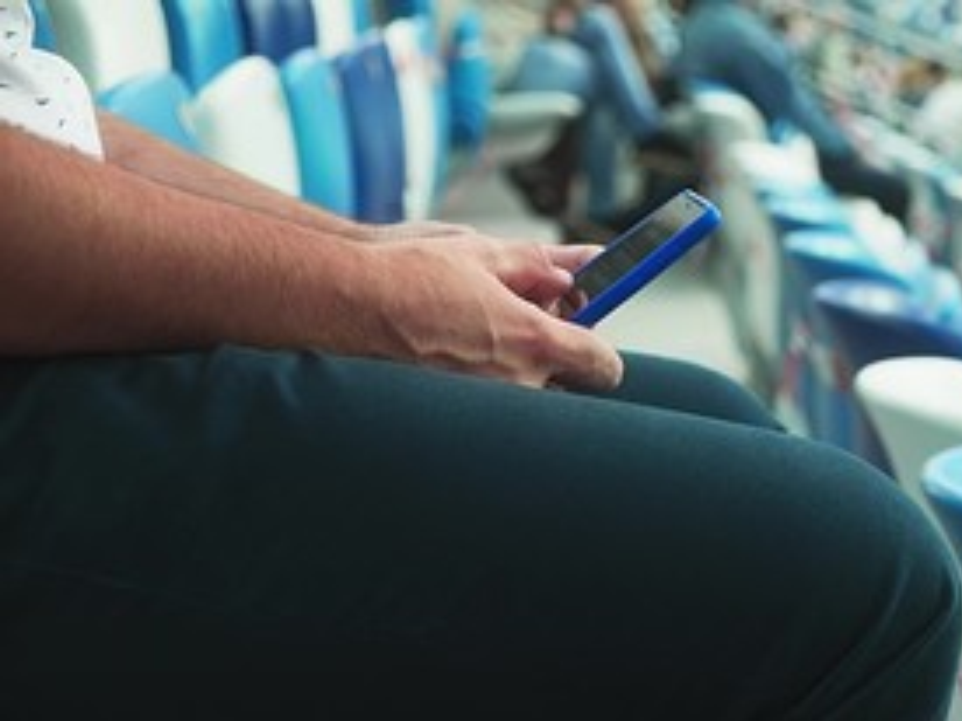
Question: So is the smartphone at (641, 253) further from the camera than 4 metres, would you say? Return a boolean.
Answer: False

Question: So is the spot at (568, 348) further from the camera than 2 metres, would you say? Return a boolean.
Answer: True

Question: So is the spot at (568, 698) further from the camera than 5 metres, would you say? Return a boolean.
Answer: False

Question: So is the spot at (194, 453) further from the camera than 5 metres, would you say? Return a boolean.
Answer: False

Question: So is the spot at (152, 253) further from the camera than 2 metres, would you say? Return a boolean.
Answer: True

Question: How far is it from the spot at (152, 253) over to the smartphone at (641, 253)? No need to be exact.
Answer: My estimate is 0.43 metres.

